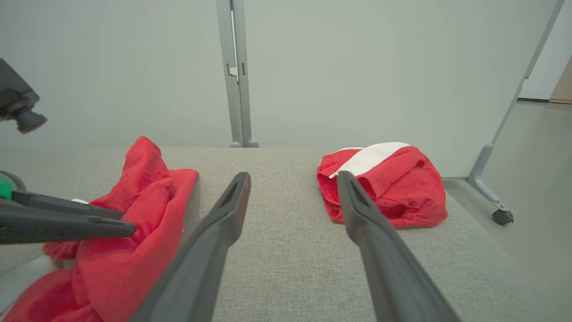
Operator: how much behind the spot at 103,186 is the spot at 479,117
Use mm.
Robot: 442
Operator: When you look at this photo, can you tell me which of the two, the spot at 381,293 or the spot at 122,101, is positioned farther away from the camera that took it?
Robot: spot at 122,101
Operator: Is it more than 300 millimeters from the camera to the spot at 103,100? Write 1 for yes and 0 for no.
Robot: 1
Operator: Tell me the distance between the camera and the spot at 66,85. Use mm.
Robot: 664
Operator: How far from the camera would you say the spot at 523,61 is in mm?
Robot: 673
